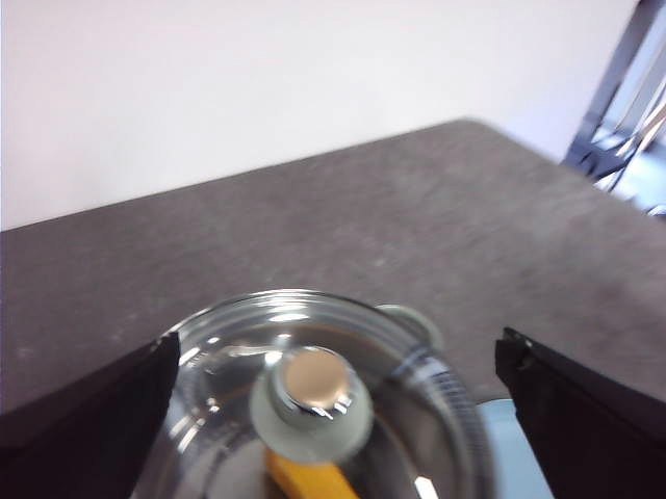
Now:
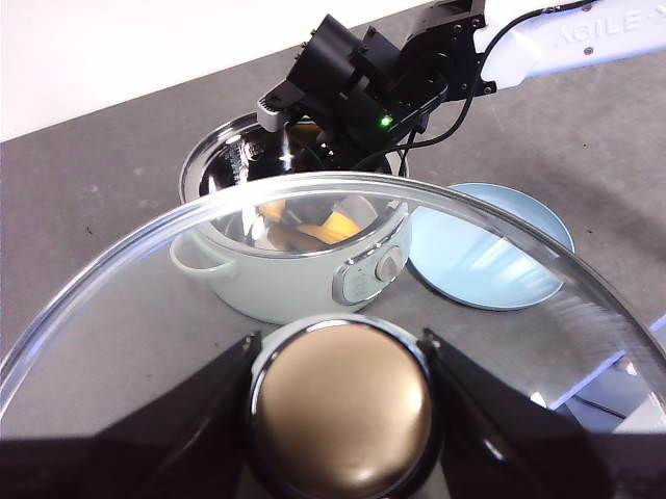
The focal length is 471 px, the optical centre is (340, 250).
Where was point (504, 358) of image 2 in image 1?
out of view
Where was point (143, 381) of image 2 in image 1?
out of view
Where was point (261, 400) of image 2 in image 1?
moved
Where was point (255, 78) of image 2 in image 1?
[208, 208]
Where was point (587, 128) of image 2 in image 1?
[608, 308]
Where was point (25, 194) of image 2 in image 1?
out of view
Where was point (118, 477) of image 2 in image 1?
on the gripper
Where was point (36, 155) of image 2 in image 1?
out of view
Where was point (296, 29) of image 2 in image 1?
[260, 151]
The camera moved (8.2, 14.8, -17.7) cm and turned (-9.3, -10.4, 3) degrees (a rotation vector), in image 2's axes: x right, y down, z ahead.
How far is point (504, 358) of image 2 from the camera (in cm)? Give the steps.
Same point in image 1: out of view, so can't triangulate
Depth by eye: about 49.5 cm
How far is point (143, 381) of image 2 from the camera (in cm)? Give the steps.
Same point in image 1: out of view, so can't triangulate
Depth by eye: about 49.0 cm
